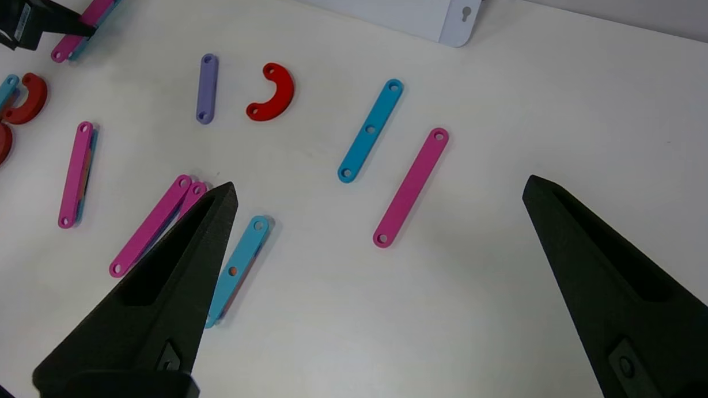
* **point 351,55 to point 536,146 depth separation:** 0.064 meters
